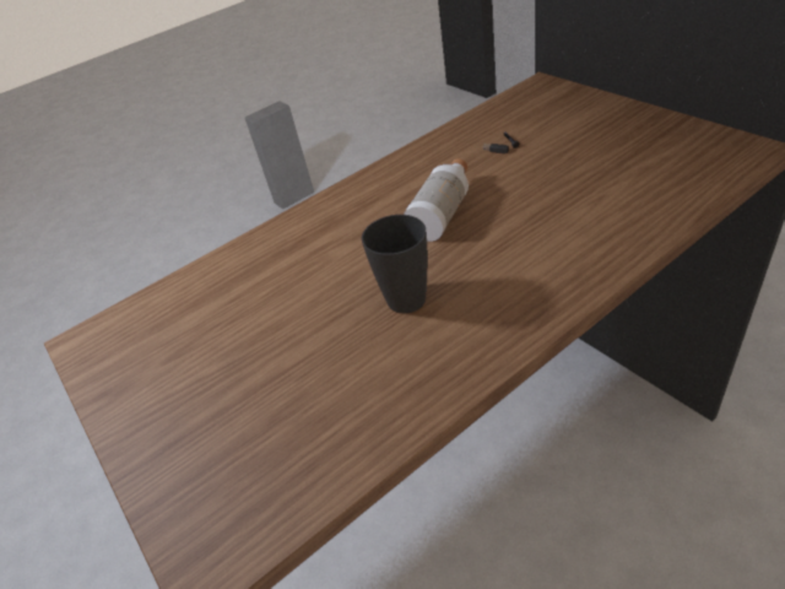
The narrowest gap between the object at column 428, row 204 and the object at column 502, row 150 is 11.0 centimeters.
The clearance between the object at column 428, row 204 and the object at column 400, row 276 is 9.9 centimeters.
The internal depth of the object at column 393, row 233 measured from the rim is 11.9 centimeters.
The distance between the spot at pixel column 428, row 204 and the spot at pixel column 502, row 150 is 28.3 centimeters.
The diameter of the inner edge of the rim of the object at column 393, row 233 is 8.5 centimeters.
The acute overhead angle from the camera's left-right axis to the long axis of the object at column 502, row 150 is 28°.
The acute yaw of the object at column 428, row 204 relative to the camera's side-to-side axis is 65°.
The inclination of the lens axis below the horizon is 42°.
